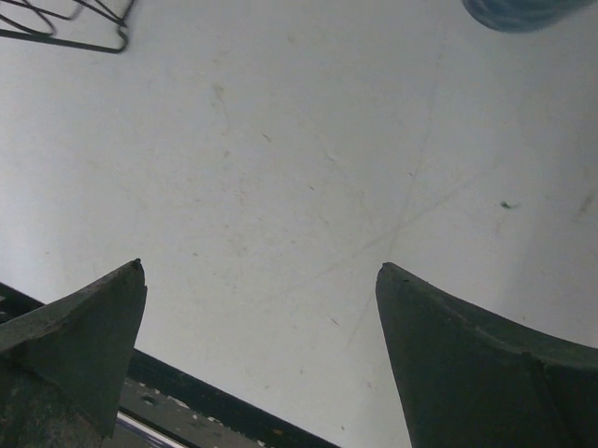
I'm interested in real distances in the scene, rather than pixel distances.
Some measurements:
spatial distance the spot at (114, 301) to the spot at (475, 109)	27cm
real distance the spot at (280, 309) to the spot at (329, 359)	6cm
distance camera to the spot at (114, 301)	11cm
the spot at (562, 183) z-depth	29cm
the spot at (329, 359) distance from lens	36cm
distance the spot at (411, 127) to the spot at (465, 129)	4cm
